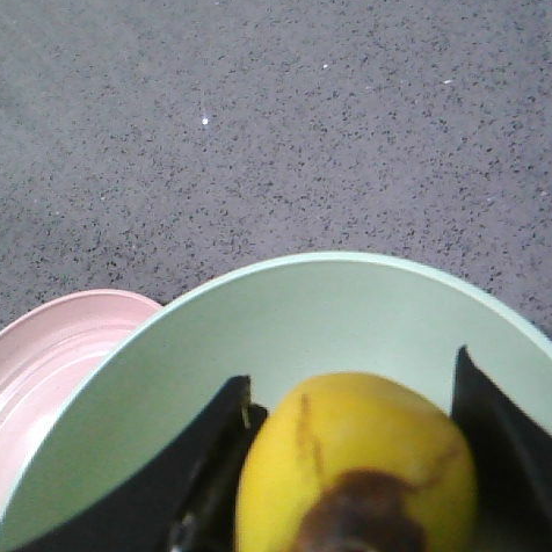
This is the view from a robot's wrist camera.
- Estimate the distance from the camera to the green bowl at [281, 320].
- 0.218 m
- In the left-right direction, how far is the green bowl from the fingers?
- 0.028 m to the left
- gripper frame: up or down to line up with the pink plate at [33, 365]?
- down
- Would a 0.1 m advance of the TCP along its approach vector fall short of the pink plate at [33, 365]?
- yep
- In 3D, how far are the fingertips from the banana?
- 0.042 m
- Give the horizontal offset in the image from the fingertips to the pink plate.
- 0.192 m to the left
